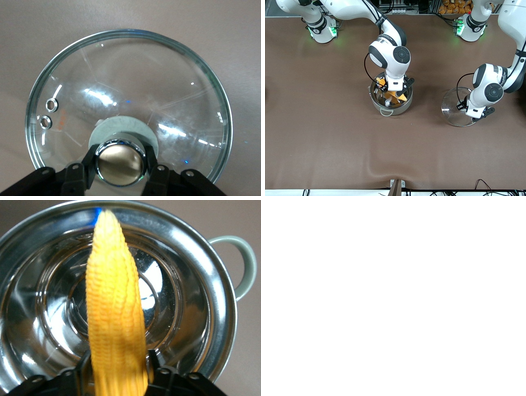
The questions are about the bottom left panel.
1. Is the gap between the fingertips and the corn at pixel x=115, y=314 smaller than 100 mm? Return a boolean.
True
